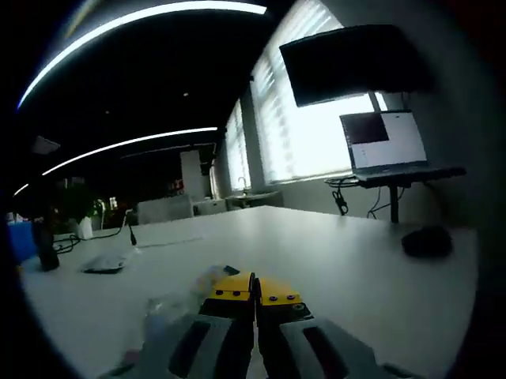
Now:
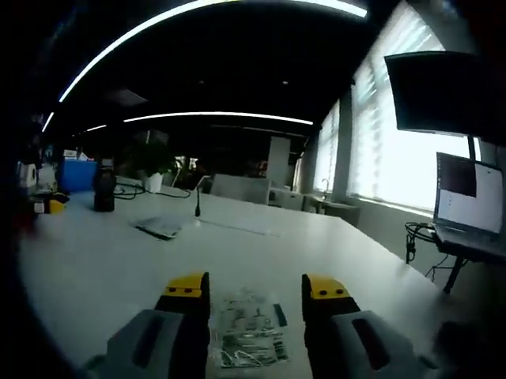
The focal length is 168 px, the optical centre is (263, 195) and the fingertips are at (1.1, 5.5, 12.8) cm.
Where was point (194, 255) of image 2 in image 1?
[146, 277]
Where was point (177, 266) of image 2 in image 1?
[135, 291]
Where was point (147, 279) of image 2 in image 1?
[115, 312]
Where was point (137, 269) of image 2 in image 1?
[102, 307]
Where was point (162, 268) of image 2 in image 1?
[123, 297]
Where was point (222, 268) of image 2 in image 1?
[176, 277]
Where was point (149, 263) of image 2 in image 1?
[111, 297]
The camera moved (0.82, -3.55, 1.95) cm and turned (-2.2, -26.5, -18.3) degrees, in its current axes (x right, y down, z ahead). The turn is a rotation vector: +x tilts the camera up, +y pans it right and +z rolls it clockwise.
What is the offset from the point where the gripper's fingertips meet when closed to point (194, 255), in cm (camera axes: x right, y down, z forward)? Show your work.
Match in image 1: (146, 277)
Lens distortion: too large to triangulate
Depth ≈ 29.6 cm
Right of the camera ≈ -13.4 cm
Down from the camera ≈ 11.9 cm
Offset = (right, down, depth) − fingertips = (-13.4, 11.9, 29.6) − (1.1, 5.5, 12.8) = (-14.5, 6.4, 16.8) cm
Is that point where the fingertips would close? no
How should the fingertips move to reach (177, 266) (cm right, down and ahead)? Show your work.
Match in image 1: (135, 291)
Lens distortion: too large to triangulate
Depth ≈ 24.3 cm
Right of the camera ≈ -14.7 cm
Down from the camera ≈ 12.3 cm
Offset = (right, down, depth) − fingertips = (-14.7, 12.3, 24.3) − (1.1, 5.5, 12.8) = (-15.8, 6.8, 11.5) cm
Is that point where the fingertips would close? no
